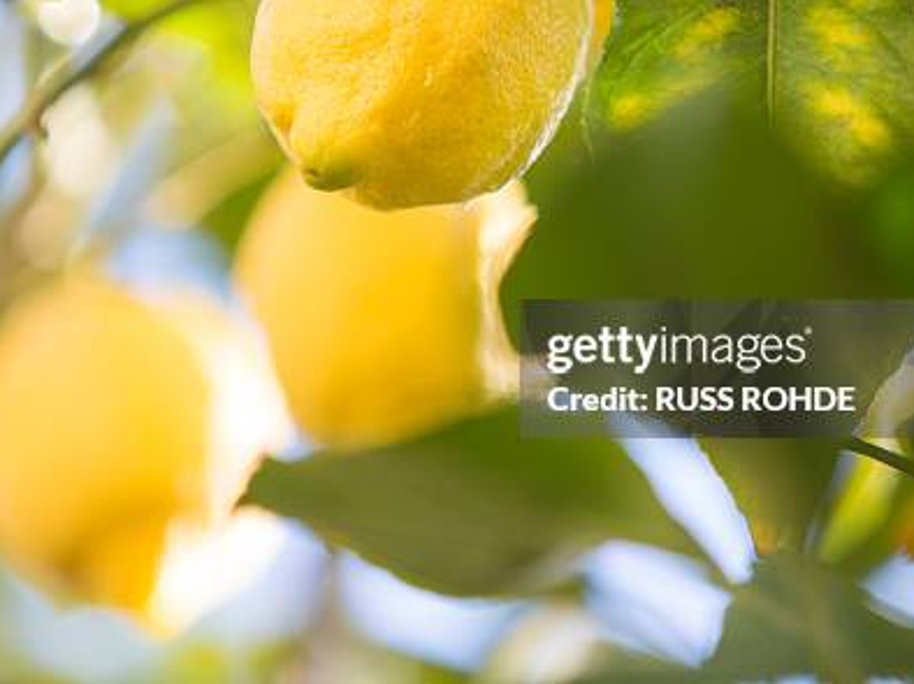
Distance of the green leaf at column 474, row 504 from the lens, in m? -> 0.598 m.
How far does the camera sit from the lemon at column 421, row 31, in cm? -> 57.1 cm.
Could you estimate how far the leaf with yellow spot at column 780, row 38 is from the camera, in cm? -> 60.3 cm.
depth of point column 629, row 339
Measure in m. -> 0.558 m.
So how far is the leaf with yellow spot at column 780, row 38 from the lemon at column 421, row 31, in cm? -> 7.9 cm.
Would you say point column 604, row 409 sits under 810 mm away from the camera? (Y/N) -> Y.
